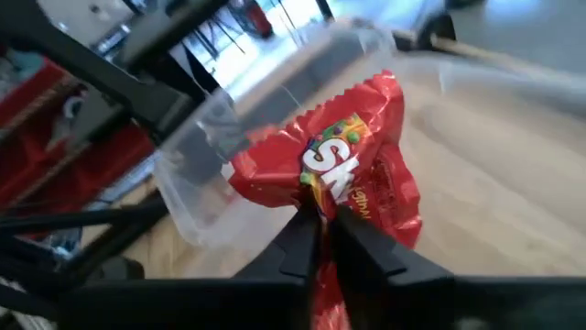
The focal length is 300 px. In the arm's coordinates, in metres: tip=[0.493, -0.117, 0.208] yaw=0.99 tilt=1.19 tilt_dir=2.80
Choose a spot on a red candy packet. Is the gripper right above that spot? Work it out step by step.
Red candy packet: at (341, 170)
Going straight down, the gripper lands at: (327, 216)
Gap right in the image ≈ 0.013 m
Gap up in the image ≈ 0.006 m
Image right, in the arm's axes = (cos(yaw), sin(yaw)) = (cos(0.99), sin(0.99)) = (0.549, 0.836)
Image up, in the arm's axes = (-sin(yaw), cos(yaw)) = (-0.836, 0.549)
Move = gap right * image right + gap up * image up = 0.013 * (0.549, 0.836) + 0.006 * (-0.836, 0.549) = (0.002, 0.014) m
Target = tip + move = (0.493, -0.117) + (0.002, 0.014) = (0.495, -0.103) m
Distance to move = sqrt(0.002^2 + 0.014^2) = 0.014 m
Lined up (within 0.02 m)? 0.014 < 0.02, so yes
